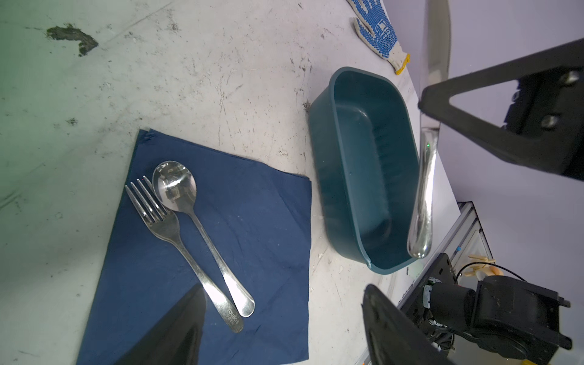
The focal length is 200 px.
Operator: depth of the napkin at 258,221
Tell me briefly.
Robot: 23.6 cm or so.
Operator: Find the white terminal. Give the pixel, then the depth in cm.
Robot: I can't find the white terminal in this picture.
